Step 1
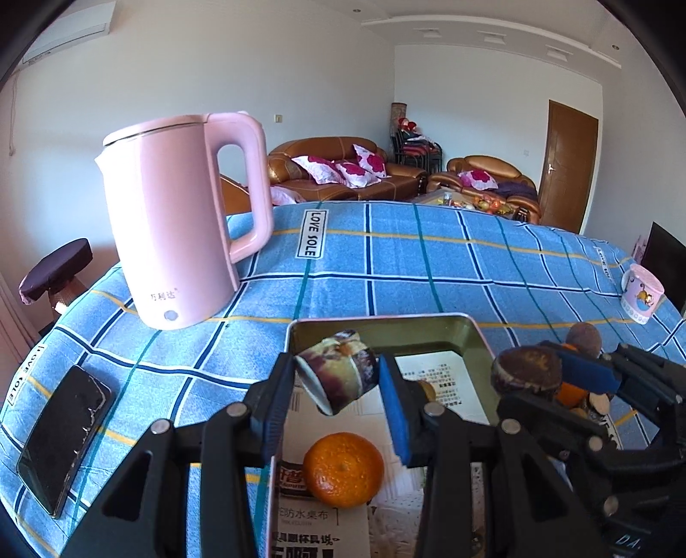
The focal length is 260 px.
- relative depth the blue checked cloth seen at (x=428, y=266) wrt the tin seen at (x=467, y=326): 5.2 inches
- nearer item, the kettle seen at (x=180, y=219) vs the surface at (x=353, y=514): the surface at (x=353, y=514)
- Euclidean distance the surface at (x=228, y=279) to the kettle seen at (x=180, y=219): 3.9 inches
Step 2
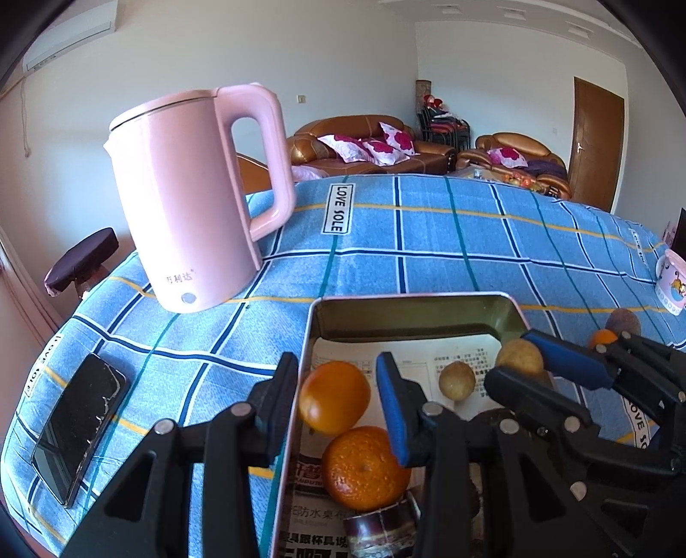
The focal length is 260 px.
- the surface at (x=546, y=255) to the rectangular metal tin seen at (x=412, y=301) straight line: 9.6 inches
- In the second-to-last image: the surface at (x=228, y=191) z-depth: 38.1 inches
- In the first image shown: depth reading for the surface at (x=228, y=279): 11.4 inches
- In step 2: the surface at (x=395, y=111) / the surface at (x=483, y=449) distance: 161.4 inches
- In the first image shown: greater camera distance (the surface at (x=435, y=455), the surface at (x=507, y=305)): the surface at (x=507, y=305)
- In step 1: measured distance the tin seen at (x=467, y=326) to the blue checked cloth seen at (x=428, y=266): 5.8 inches
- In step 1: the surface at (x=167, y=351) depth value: 8.6 inches
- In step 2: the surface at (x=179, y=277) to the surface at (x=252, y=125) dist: 90.9 inches
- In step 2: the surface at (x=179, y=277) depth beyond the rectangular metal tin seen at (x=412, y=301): 1.9 inches
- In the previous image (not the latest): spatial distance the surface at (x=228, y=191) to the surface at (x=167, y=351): 36.7 inches
